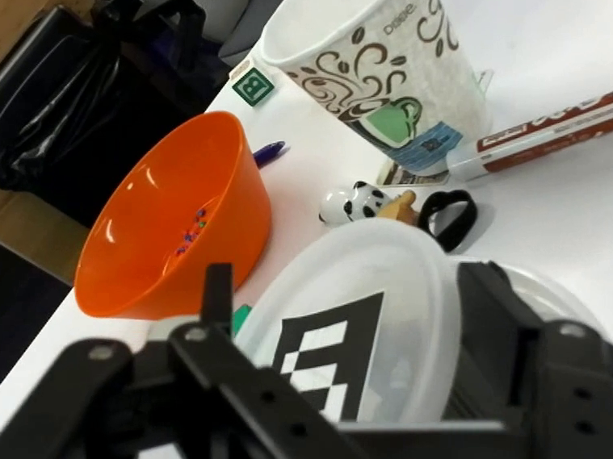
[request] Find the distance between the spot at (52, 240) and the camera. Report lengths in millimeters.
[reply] It's 1948 mm away.
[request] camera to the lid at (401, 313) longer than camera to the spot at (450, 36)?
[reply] nope
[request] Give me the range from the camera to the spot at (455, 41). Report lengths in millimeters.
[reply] The spot at (455, 41) sits about 305 mm away.
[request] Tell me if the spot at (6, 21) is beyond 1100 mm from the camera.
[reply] yep
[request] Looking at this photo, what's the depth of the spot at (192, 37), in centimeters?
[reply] Maybe 128.6 cm.
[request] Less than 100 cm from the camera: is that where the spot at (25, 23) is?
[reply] nope
